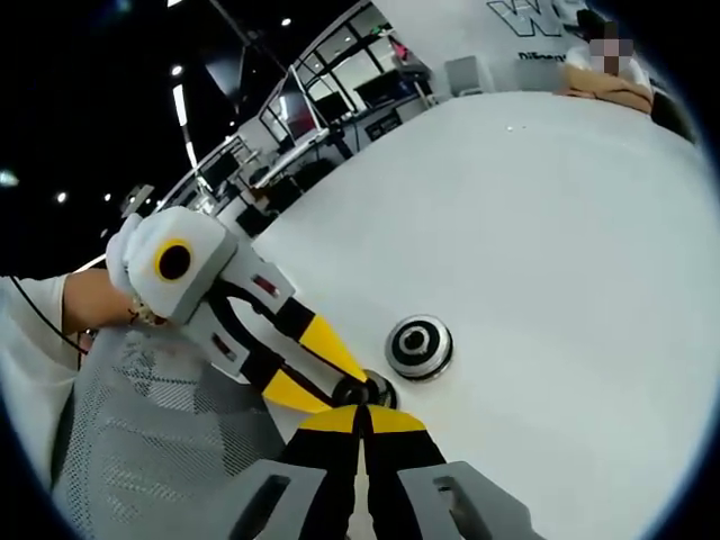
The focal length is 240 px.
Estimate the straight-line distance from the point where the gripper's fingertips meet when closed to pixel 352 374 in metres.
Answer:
0.017

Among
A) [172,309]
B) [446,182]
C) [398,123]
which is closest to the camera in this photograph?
[172,309]

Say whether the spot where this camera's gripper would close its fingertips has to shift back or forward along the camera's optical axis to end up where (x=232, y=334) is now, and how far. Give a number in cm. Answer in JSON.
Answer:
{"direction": "forward", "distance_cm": 2.0}

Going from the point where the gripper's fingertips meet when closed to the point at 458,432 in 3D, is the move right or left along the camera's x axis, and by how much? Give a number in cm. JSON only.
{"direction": "right", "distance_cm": 5.0}

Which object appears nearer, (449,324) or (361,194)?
(449,324)

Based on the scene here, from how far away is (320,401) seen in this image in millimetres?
127

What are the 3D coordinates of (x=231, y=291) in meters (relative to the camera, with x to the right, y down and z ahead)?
(-0.100, 0.004, 0.162)

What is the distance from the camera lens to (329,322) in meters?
0.221

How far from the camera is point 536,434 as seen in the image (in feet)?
0.271

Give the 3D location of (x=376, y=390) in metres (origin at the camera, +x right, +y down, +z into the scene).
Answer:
(0.008, 0.062, 0.132)

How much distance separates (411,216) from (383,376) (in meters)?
0.190

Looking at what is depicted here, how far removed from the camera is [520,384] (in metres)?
0.107

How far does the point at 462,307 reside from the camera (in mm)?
161

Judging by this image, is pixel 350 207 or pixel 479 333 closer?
pixel 479 333

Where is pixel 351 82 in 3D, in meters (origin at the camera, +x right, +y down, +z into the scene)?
(-0.175, -3.244, 2.751)

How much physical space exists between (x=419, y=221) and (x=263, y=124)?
5761mm

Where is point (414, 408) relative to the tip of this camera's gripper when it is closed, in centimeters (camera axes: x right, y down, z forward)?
(2.8, 1.4, 0.6)

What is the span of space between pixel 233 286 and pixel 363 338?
109mm

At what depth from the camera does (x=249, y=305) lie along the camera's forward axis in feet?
1.089

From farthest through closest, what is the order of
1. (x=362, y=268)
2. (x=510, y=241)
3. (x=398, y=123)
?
1. (x=398, y=123)
2. (x=362, y=268)
3. (x=510, y=241)

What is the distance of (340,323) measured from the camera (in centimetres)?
21.3

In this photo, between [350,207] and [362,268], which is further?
[350,207]

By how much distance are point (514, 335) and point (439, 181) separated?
0.806ft

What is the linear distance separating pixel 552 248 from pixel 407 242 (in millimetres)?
144

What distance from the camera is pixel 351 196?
0.410 m

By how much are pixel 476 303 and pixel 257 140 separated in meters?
5.796

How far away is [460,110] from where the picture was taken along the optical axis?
563 mm
